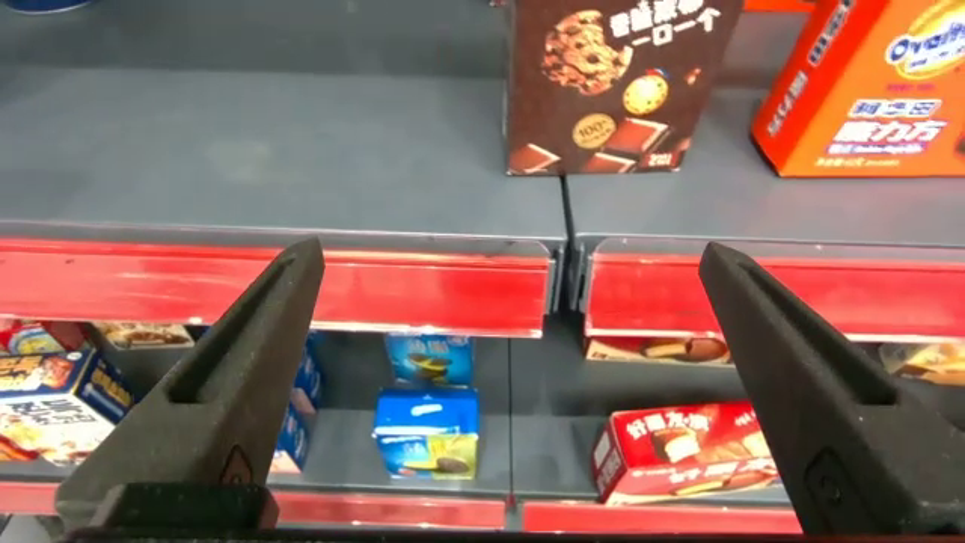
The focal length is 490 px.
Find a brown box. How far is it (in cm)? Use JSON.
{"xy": [614, 62], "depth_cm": 20.9}
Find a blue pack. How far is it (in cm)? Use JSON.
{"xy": [427, 420], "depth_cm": 47.3}
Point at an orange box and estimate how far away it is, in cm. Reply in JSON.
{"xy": [863, 110], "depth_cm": 22.3}
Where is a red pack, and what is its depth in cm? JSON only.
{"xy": [685, 451], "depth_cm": 47.1}
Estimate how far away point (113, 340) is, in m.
0.65
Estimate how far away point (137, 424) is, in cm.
7.1
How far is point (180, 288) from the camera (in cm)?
23.4
